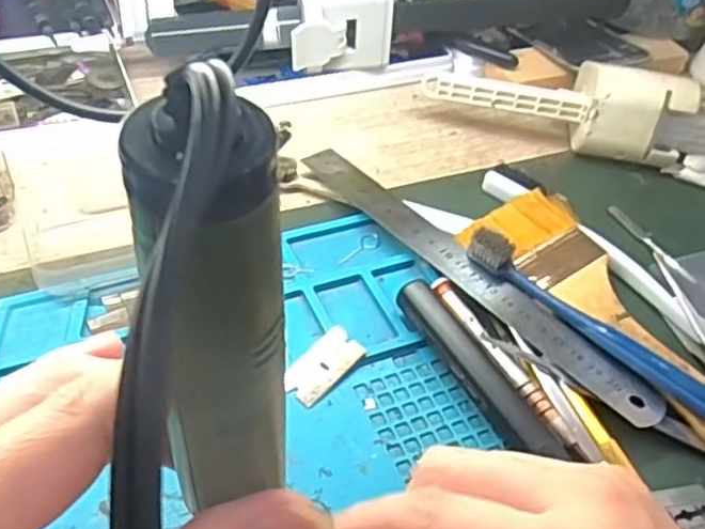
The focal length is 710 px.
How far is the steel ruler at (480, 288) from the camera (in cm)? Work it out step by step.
Edges: (310, 155), (661, 422)
Physical size: about 22.2 cm
Apparent size = sqrt((661 - 310)^2 + (422 - 155)^2) = 441 px
Depth = focal length * physical size / apparent size = 710 * 22.2 / 441 = 35.7 cm
